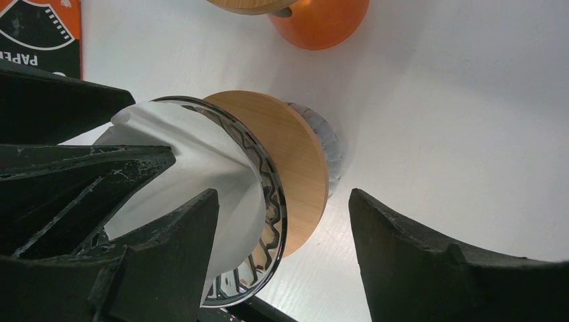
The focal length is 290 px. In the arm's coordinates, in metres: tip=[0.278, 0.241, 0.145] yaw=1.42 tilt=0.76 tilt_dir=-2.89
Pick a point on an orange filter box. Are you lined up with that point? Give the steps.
Orange filter box: pixel (40, 23)
Where the gripper would land if it went straight down: (283, 193)
Error right in the picture ≈ -0.327 m
Error up in the picture ≈ 0.132 m
Picture right, in the arm's axes = (cos(yaw), sin(yaw)) = (cos(1.42), sin(1.42)) = (0.150, 0.989)
Picture up, in the arm's axes = (-sin(yaw), cos(yaw)) = (-0.989, 0.150)
Move = error right × picture right + error up × picture up = -0.327 × (0.150, 0.989) + 0.132 × (-0.989, 0.150) = (-0.180, -0.304) m
New position = tip + move = (0.278, 0.241) + (-0.180, -0.304) = (0.098, -0.063) m
Distance to move = √((-0.180)² + (-0.304)²) = 0.353 m
Lined up (within 0.02 m)? 0.353 ≥ 0.02, so no
